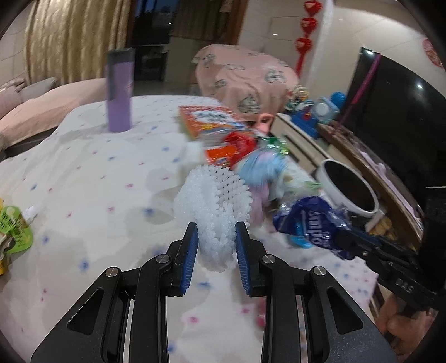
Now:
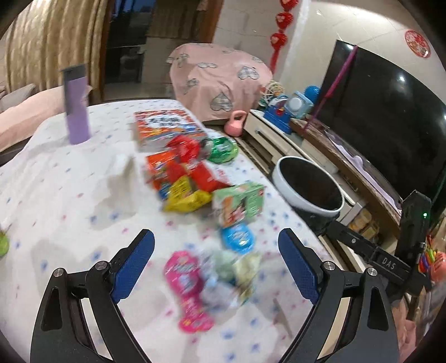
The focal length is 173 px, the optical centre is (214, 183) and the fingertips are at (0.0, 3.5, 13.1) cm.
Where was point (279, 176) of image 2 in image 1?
[325, 177]
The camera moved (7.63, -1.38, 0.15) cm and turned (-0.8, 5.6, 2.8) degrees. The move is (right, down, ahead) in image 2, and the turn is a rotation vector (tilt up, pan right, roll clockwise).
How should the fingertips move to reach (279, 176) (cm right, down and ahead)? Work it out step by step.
Match in image 1: (325, 177)
Lens distortion: too large to triangulate
Estimated depth ≈ 35.2 cm
Right of the camera ≈ 14.0 cm
Down from the camera ≈ -1.6 cm
Offset = (right, down, depth) - fingertips = (14.0, -1.6, 35.2) - (0.0, 3.5, 13.1) = (14.0, -5.1, 22.1) cm
If I closed now, would that point be between the fingertips? no
